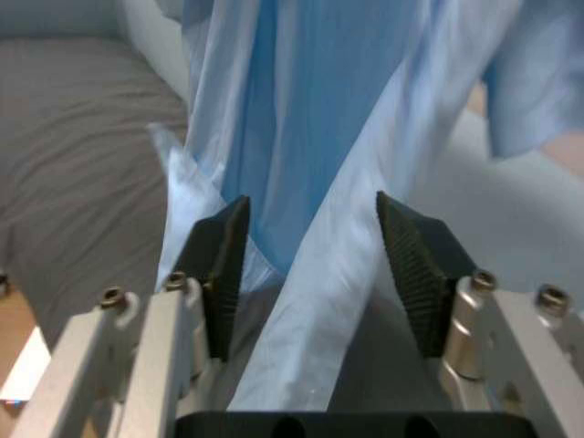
From the lens, the spot at pixel [528, 250] is about 560 mm away.
The distance between the camera and the spot at pixel [522, 262] comes out to 571 mm.
Taking depth into account, the spot at pixel [499, 227] and the spot at pixel [528, 250] are 56 mm apart.
The distance between the lens and the spot at pixel [525, 190] is 548 mm.
Looking through the camera, the spot at pixel [566, 239] is about 523 mm away.
